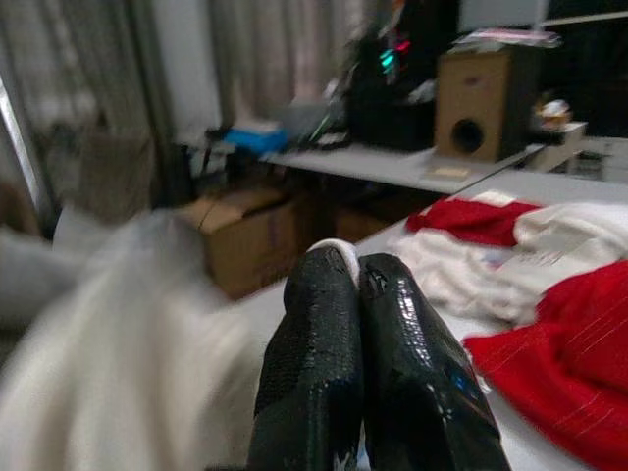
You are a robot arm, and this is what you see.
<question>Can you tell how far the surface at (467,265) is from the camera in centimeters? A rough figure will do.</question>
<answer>63</answer>
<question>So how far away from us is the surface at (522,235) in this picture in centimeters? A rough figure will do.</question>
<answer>68</answer>
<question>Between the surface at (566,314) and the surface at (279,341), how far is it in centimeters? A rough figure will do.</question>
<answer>46</answer>
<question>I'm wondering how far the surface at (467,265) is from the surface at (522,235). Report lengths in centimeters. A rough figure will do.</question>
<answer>13</answer>
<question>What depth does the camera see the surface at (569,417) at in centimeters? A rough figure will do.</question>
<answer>35</answer>
